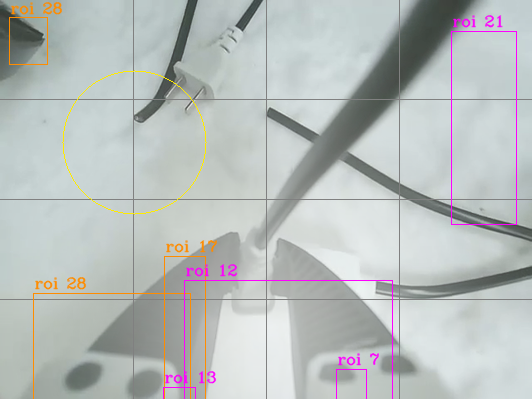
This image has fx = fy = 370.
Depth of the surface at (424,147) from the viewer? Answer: 7.1 inches
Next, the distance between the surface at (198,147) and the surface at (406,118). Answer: 4.1 inches
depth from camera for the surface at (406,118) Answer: 7.3 inches
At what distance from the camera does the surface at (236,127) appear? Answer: 7.3 inches
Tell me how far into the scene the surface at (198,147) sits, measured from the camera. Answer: 7.3 inches
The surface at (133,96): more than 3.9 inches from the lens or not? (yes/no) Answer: yes
